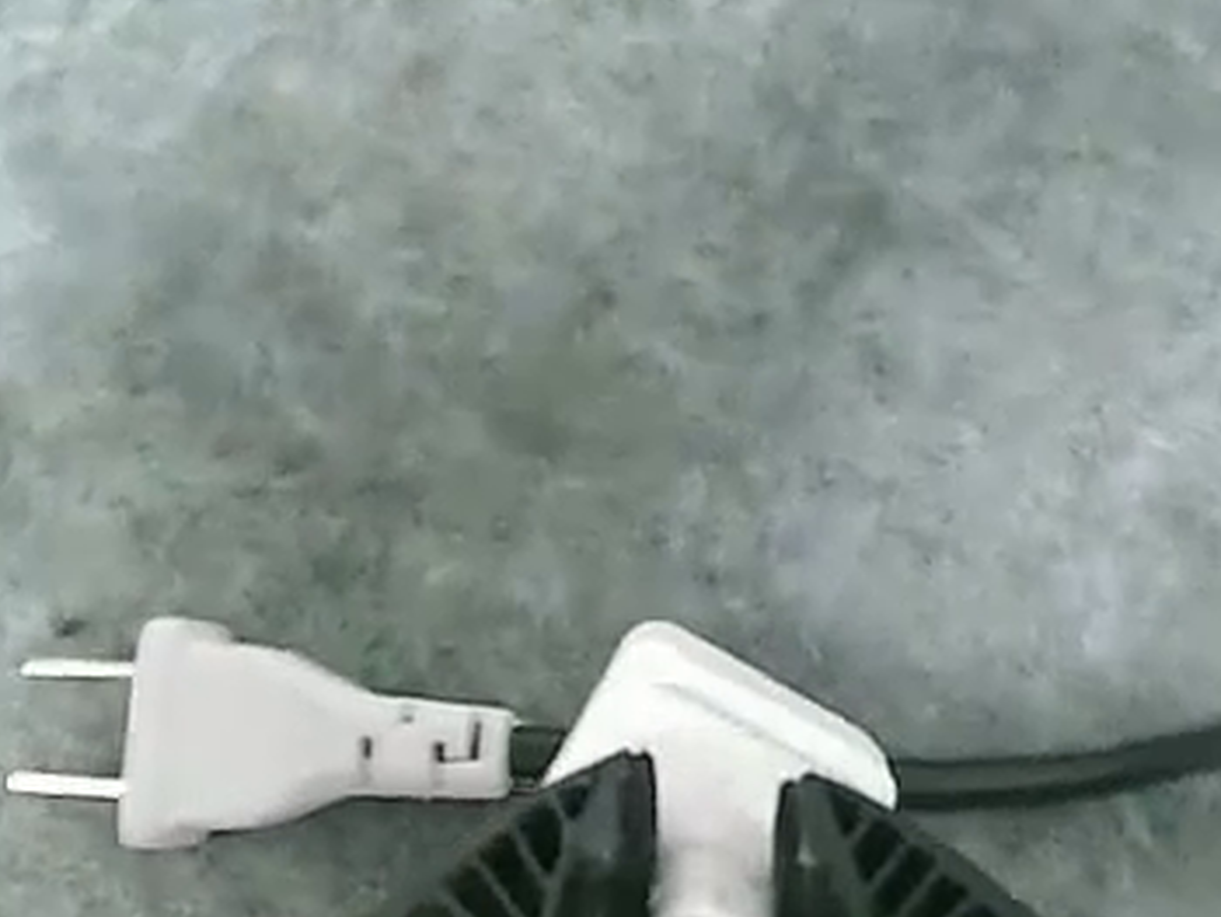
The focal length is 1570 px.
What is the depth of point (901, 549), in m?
0.16
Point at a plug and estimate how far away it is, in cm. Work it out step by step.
Pixel: (245, 733)
Edge pixels: (261, 646), (261, 828)
Apparent size = 828 − 646 = 182 px
Real size ≈ 1.8 cm
Depth = focal length × real size ÷ apparent size = 1570 × 1.8 ÷ 182 = 15.5 cm
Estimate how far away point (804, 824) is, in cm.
11.4
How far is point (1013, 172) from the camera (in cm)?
16.8
